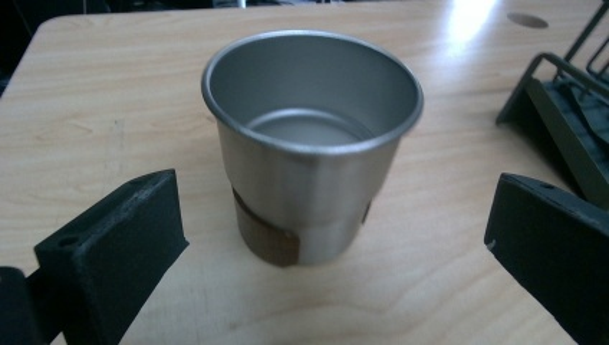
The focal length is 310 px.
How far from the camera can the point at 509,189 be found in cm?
7.8

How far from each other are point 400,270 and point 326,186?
8.0 centimetres

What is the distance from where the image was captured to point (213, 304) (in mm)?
139

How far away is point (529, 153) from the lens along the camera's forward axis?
0.221 m

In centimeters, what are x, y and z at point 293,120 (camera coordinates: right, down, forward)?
(-0.6, -2.7, 16.1)

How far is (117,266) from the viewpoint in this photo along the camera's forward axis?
0.061 metres

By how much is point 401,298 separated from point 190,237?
10.9cm

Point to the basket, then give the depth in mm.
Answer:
[568, 121], 194 mm

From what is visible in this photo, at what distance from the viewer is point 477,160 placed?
0.212 m

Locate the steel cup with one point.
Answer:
(312, 140)

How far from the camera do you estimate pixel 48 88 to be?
0.777 feet

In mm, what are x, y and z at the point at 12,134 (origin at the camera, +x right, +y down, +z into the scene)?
(-191, -25, 202)

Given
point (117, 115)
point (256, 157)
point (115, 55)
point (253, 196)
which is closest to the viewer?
point (256, 157)

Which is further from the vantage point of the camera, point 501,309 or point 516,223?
point 501,309

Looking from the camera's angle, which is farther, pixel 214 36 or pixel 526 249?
pixel 214 36

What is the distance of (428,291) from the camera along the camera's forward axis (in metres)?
0.150

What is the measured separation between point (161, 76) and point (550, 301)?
0.278m

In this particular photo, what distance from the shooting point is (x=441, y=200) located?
187 millimetres

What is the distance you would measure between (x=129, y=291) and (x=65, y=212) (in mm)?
136
